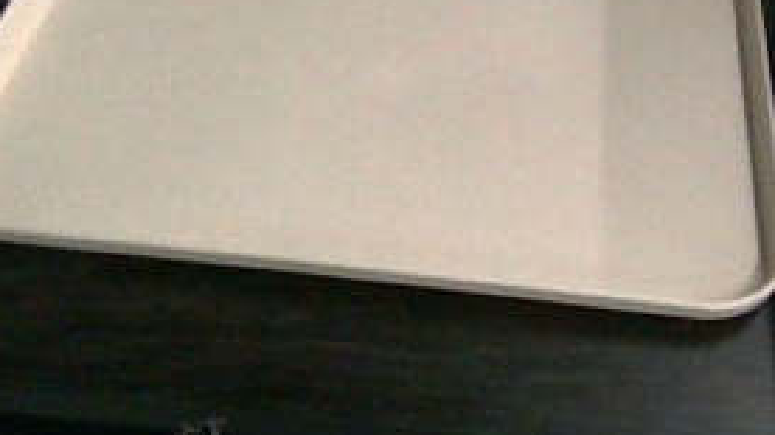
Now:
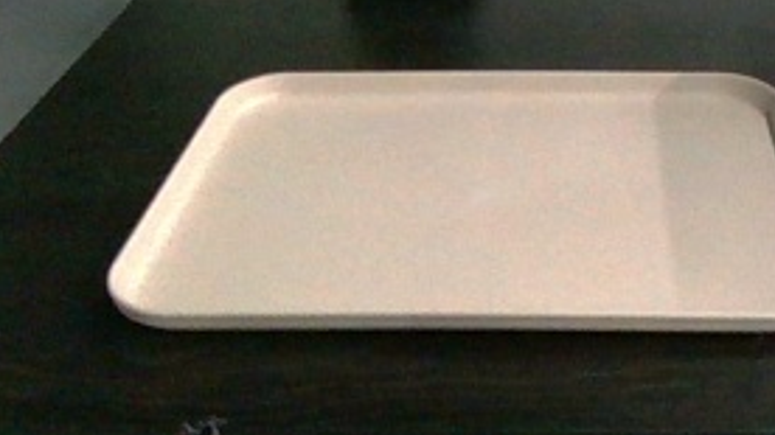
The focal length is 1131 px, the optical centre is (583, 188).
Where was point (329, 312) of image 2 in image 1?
[187, 240]
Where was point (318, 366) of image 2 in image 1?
[169, 307]
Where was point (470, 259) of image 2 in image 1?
[365, 169]
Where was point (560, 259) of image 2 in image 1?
[471, 181]
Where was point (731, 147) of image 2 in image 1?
[688, 37]
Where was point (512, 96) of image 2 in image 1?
out of view
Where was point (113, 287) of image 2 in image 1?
out of view
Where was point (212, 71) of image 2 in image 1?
out of view
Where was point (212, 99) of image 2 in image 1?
out of view
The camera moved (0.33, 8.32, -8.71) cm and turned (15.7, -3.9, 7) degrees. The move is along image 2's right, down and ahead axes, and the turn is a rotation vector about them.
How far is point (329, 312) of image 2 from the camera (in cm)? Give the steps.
In image 1: (187, 240)
Lens distortion: small
Corrected for the turn = (187, 240) rotated by (-15.7, 3.9, -7) degrees = (281, 604)
Parallax in y = 604 - 312 = 292 px
Pixels from centre = 604 - 188 = 416 px
Depth = (focal length * move down - pixels from centre * move ahead) / parallax = (1131 * 8.32 - 416 * (-8.71)) / 292 = (9409.92 - (-3623.36)) / 292 = 13033.28 / 292 = 44.6 cm
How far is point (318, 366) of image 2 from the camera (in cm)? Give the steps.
In image 1: (169, 307)
Lens distortion: small
Corrected for the turn = (169, 307) rotated by (-15.7, 3.9, -7) degrees = (265, 680)
Parallax in y = 680 - 366 = 314 px
Pixels from centre = 680 - 188 = 492 px
Depth = (focal length * move down - pixels from centre * move ahead) / parallax = (1131 * 8.32 - 492 * (-8.71)) / 314 = (9409.92 - (-4285.32)) / 314 = 13695.24 / 314 = 43.6 cm
